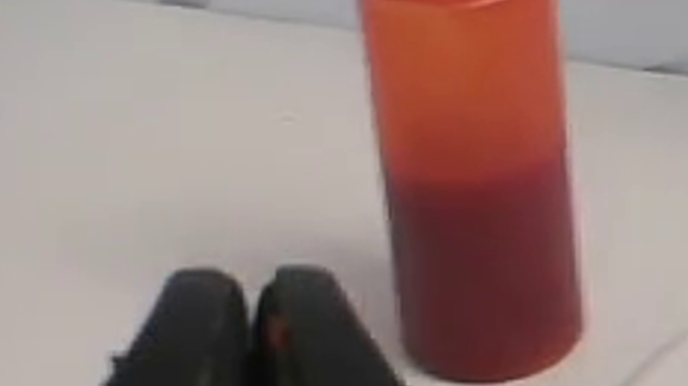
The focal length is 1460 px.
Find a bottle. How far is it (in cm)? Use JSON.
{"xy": [473, 146], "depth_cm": 49.4}
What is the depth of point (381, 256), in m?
0.633
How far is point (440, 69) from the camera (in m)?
0.484
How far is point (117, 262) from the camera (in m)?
0.671
